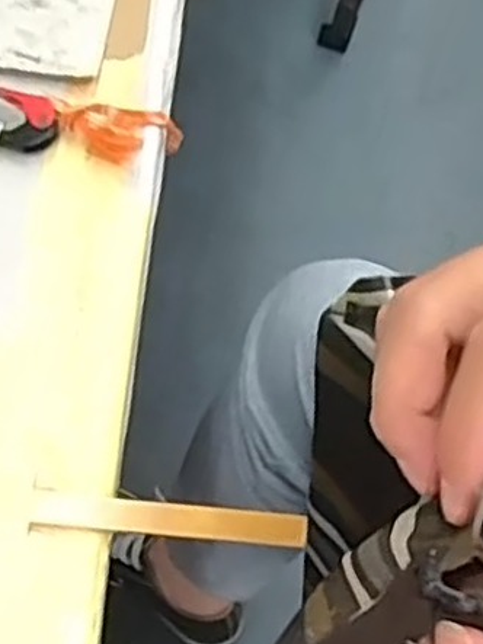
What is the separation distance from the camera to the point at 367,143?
1.345 meters

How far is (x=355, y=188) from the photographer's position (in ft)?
4.330

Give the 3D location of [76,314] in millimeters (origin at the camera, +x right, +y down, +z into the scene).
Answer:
(-53, -2, 311)

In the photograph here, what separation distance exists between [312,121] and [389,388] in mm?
1105

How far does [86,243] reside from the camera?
322 mm

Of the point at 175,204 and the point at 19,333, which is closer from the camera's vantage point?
the point at 19,333

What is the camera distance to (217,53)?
1273 millimetres

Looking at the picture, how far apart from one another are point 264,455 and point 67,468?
0.399 meters

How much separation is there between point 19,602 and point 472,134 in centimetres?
123.7

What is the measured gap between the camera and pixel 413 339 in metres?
0.246

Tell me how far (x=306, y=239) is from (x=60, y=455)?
1003mm

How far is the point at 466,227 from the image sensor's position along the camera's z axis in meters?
1.350

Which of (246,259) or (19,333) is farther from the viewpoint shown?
(246,259)

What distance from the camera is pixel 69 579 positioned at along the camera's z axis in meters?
0.268

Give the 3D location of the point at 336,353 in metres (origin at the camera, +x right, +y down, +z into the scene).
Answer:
(0.037, 0.013, 0.388)

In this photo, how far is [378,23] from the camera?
55.56 inches

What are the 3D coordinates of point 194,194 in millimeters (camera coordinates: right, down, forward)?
(-58, -152, 1214)

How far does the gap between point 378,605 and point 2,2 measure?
0.247 metres

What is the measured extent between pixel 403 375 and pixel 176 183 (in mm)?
982

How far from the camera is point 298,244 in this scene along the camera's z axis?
4.142ft
